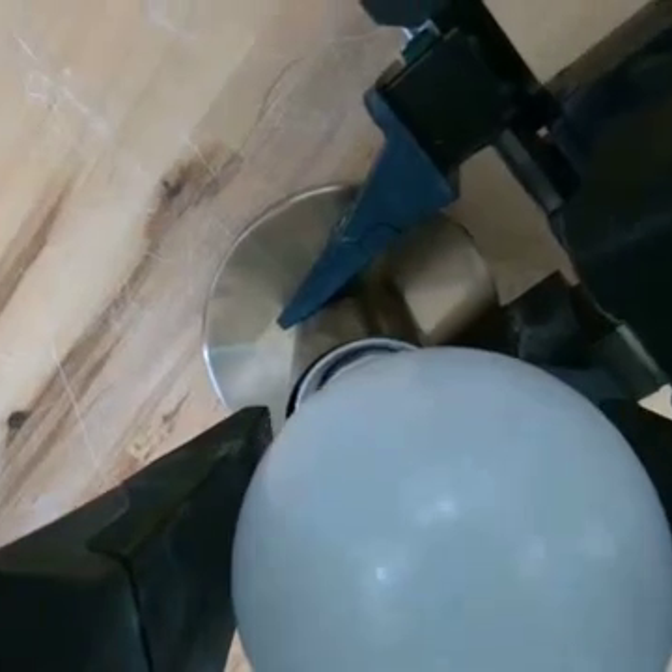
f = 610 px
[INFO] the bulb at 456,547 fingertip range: 4.2 centimeters
